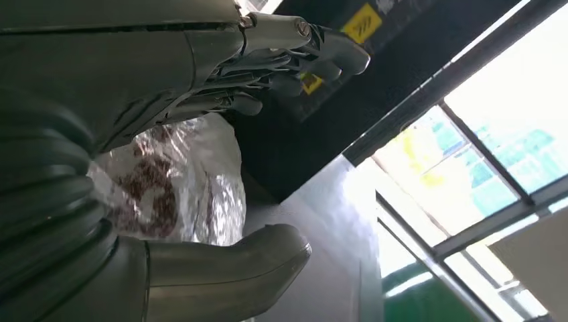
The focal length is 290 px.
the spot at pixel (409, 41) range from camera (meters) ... 0.237
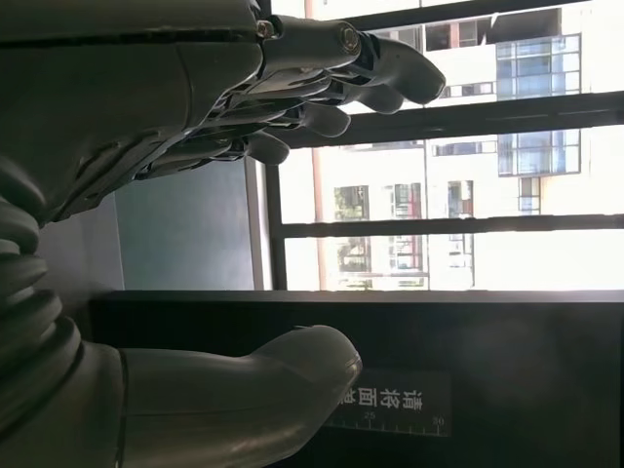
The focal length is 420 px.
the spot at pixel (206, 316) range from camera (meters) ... 0.322
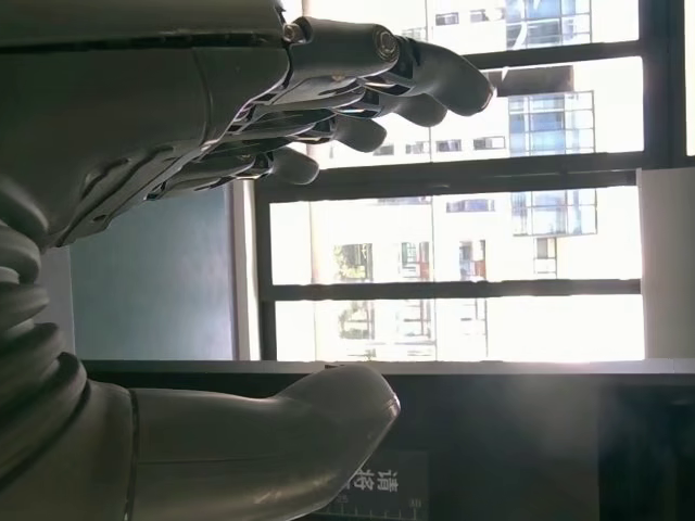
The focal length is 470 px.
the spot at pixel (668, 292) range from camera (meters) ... 1.458
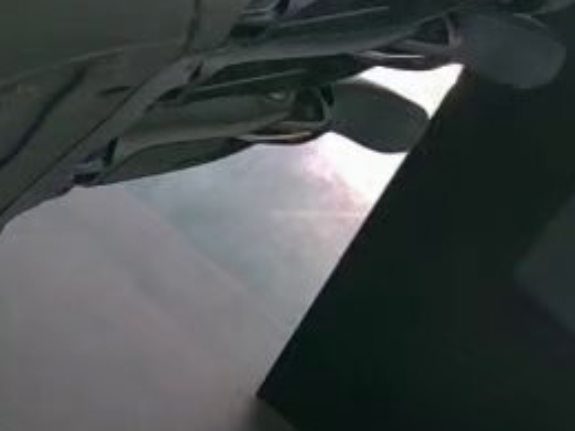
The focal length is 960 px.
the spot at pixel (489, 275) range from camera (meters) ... 0.261
